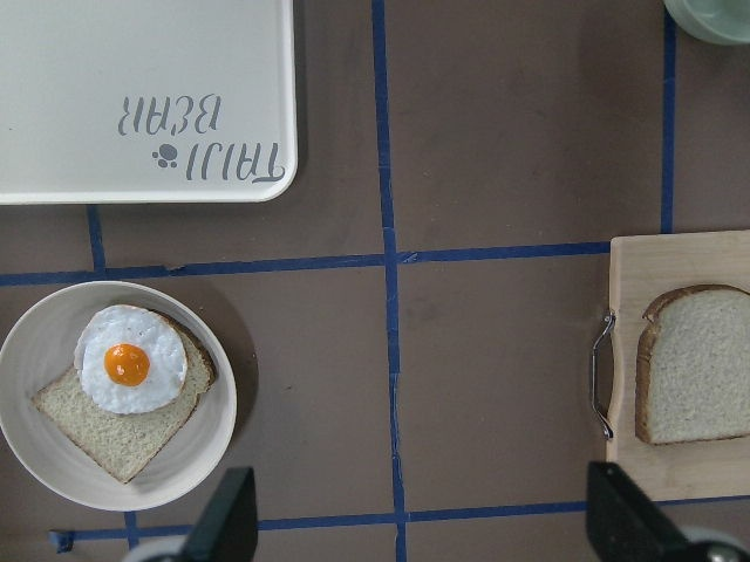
The plate at column 40, row 344 on the left side of the tool?
Yes.
How far forward, along the gripper's axis, is the plate at column 40, row 344 from the tips of the jaws, in meters? Tell me briefly.
Close to 0.295 m.
